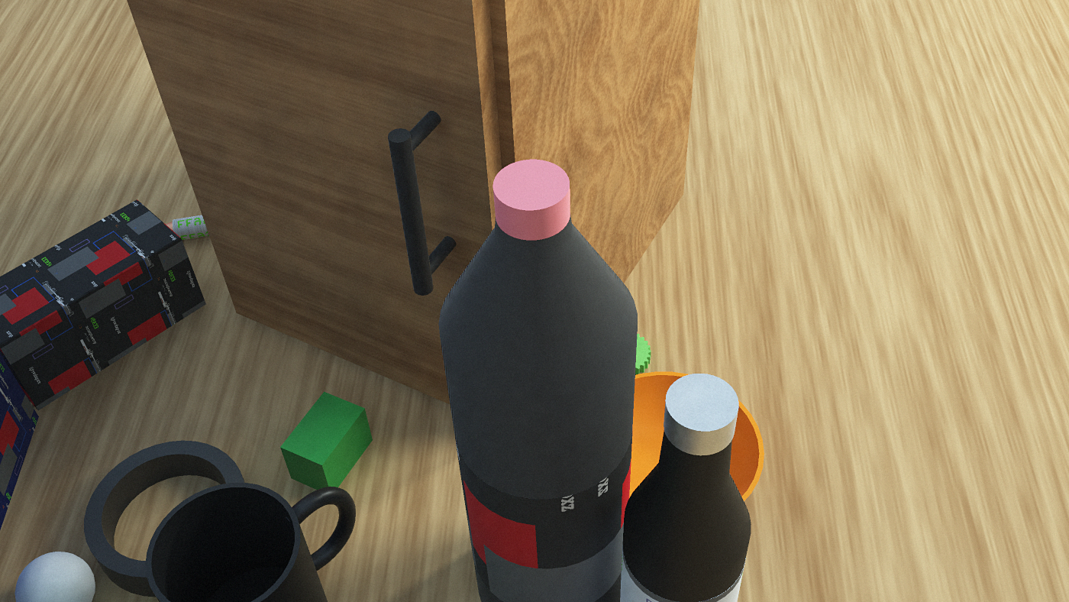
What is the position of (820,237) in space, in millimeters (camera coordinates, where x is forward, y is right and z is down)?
(845, 219, -48)

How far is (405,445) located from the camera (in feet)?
2.388

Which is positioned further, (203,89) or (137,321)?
(137,321)

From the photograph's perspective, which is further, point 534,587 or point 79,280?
point 79,280

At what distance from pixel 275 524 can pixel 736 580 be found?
26.2cm

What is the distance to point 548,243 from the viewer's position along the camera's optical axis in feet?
1.424

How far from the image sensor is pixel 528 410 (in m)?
0.465

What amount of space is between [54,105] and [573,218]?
22.51 inches

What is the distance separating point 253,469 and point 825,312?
41.3 cm

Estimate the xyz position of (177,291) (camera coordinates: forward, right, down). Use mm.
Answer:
(793, -257, -7)

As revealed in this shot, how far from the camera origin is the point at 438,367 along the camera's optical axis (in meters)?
0.720

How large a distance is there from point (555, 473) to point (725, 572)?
9.1 cm

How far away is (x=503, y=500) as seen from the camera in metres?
0.523

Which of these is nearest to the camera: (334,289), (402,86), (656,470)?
(656,470)

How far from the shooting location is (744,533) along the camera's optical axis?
20.05 inches

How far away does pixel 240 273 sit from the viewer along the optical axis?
0.766 metres

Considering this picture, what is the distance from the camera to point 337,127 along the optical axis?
60.2cm

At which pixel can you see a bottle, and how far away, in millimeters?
(541, 398), 458 millimeters
